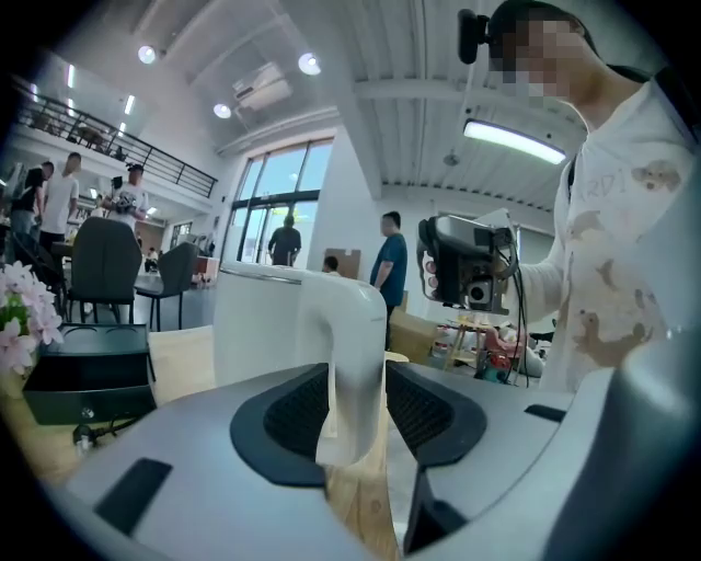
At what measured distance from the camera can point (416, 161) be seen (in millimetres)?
2138

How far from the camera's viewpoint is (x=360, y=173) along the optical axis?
3.091 meters

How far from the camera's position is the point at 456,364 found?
2.080 m

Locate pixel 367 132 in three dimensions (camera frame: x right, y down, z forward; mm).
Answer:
(157, -1792, 1602)

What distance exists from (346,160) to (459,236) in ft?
13.148

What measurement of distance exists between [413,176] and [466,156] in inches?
38.43

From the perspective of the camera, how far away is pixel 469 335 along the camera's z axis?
2.208m

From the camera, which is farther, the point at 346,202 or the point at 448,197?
the point at 346,202

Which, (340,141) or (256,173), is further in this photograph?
(256,173)

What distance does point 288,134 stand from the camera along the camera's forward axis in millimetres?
3591

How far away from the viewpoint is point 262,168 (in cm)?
428.0

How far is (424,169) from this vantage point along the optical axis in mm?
2285

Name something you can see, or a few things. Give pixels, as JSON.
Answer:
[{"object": "handle", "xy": [353, 362]}]

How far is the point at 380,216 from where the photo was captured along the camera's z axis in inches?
118.03

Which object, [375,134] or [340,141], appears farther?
[340,141]

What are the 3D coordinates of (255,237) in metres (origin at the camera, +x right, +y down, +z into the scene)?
(-2.828, -1.228, 4.254)

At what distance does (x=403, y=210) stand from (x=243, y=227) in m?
4.517

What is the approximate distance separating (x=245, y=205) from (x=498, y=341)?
680.7 cm
